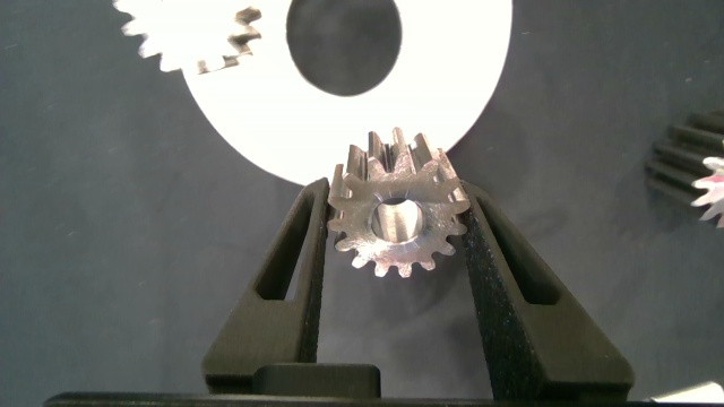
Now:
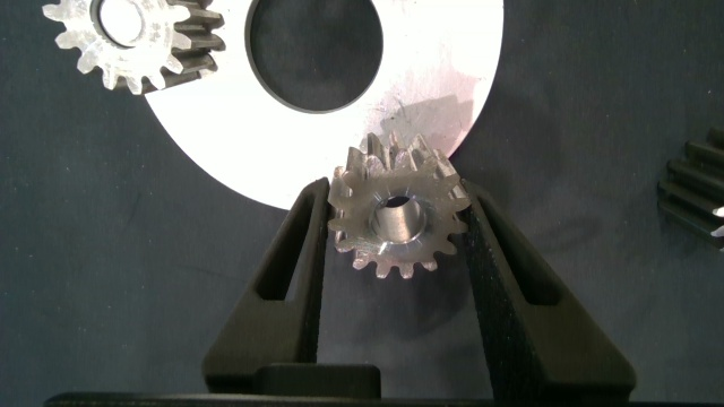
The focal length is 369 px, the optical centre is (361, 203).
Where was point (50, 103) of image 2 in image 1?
[99, 89]
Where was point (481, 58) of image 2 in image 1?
[489, 48]
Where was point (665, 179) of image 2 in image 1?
[652, 158]
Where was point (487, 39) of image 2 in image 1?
[494, 31]
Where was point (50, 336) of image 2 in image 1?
[84, 311]
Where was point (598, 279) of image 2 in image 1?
[594, 253]
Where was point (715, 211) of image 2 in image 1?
[694, 184]
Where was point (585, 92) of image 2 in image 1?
[580, 79]
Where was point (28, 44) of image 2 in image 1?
[84, 35]
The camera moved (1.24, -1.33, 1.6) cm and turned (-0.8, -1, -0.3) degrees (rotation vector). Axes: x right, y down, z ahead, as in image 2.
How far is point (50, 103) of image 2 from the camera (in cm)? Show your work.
Match in image 1: (99, 89)
Lens distortion: small
With the camera's turn undone = (99, 89) rotated by (0.8, 1, 0.3) degrees = (108, 83)
Parallax in x = 108 - 50 = 58 px
Pixels from centre = 108 - 361 = -253 px
Depth = (focal length × move right - pixels from centre × move ahead) / parallax = (369 × 1.24 - (-253) × 1.6) / 58 = (457.56 - (-404.8)) / 58 = 862.36 / 58 = 14.9 cm
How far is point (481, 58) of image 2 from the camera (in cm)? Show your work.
Match in image 1: (489, 48)
Lens distortion: small
With the camera's turn undone = (489, 48) rotated by (0.8, 1, 0.3) degrees = (498, 42)
Parallax in x = 498 - 481 = 17 px
Pixels from centre = 498 - 361 = 137 px
Depth = (focal length × move right - pixels from centre × move ahead) / parallax = (369 × 1.24 - 137 × 1.6) / 17 = (457.56 - 219.2) / 17 = 238.36 / 17 = 14.0 cm
